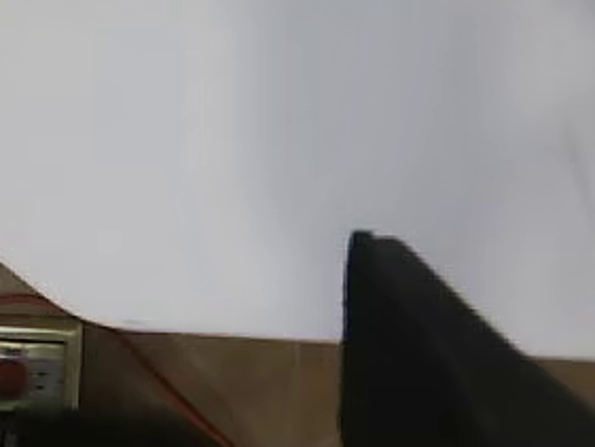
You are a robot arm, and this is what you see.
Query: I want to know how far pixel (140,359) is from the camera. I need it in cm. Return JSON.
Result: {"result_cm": 109.5}
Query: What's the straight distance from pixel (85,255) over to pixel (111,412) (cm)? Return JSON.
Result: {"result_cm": 81.8}
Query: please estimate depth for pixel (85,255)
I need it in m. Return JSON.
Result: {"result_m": 0.307}
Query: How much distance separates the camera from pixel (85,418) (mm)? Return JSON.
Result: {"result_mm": 1070}
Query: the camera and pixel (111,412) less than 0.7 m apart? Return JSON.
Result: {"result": false}
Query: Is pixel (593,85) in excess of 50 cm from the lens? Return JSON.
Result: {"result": false}
